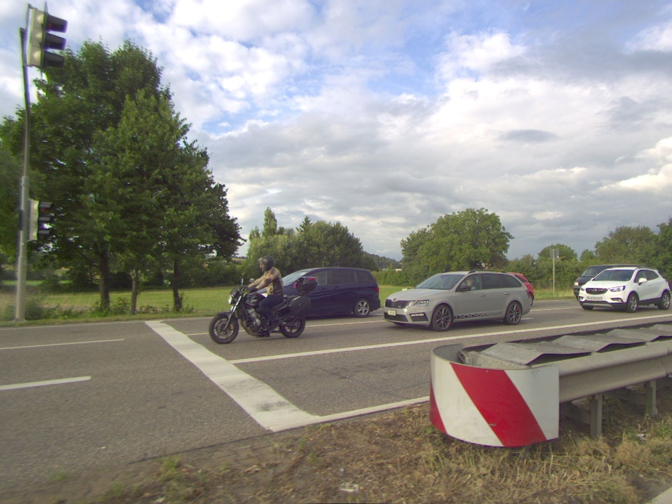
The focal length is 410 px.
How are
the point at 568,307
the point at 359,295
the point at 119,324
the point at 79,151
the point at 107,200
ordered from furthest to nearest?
the point at 79,151
the point at 107,200
the point at 568,307
the point at 359,295
the point at 119,324

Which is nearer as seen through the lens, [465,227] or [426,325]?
[426,325]

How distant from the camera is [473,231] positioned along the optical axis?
71.8 meters

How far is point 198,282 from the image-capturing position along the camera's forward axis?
241ft

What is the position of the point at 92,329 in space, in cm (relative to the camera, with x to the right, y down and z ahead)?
(-572, 175, 993)

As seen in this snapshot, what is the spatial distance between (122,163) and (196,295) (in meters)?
32.1

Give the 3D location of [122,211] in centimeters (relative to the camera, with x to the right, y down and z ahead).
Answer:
(-924, -169, 1832)

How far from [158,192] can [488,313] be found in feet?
44.2

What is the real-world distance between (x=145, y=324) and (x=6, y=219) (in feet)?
28.0

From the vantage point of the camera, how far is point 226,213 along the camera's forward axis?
2312cm

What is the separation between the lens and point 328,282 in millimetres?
12762

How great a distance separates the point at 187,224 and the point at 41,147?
6.97m

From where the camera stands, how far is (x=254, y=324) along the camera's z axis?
28.0 feet

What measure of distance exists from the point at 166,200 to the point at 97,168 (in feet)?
13.8

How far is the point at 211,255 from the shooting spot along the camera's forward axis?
1848 centimetres

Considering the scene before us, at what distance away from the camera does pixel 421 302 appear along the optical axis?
384 inches

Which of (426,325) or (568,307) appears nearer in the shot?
(426,325)

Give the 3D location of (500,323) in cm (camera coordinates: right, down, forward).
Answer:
(424, 176, 1047)

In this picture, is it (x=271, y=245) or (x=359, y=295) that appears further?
(x=271, y=245)

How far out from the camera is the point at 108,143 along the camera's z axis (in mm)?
18362

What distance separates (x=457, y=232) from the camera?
73.7 m

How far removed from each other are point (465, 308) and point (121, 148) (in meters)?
16.0

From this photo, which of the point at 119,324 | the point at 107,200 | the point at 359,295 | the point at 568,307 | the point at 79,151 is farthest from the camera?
the point at 79,151
